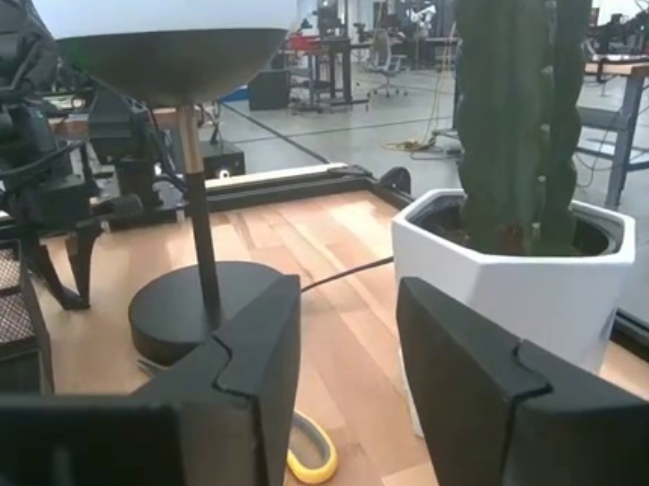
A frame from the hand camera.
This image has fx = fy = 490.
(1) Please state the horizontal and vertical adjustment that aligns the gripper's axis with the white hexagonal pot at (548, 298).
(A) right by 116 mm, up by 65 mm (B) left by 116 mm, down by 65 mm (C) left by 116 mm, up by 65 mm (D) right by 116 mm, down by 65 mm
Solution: D
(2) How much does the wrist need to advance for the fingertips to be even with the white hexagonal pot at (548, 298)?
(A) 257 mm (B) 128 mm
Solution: B
